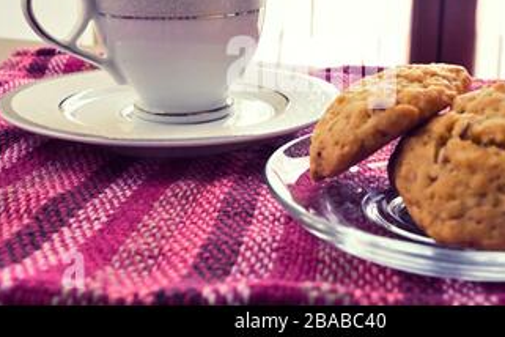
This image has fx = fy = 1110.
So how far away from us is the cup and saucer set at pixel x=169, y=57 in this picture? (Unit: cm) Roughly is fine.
approximately 48 centimetres

